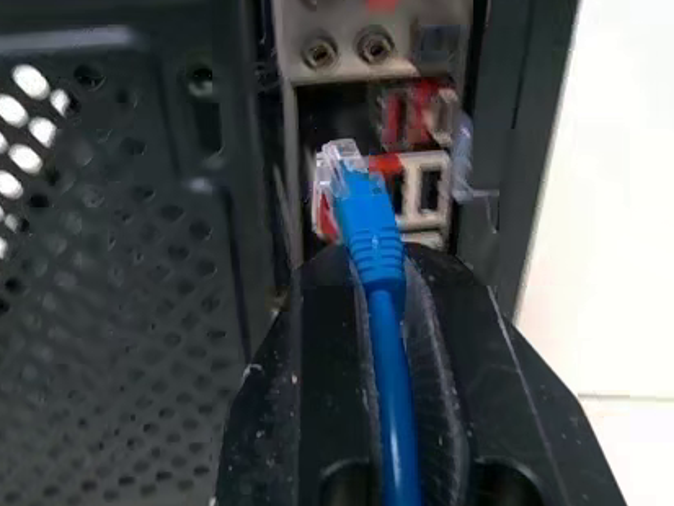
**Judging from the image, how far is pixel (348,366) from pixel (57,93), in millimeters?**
88 millimeters

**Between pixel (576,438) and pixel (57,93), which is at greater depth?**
pixel (57,93)

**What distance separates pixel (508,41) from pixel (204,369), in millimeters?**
109 millimeters

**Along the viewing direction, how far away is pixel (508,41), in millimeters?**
134 millimeters

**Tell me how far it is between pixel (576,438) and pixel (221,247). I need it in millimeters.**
99 millimeters

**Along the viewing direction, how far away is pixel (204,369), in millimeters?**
169 millimeters

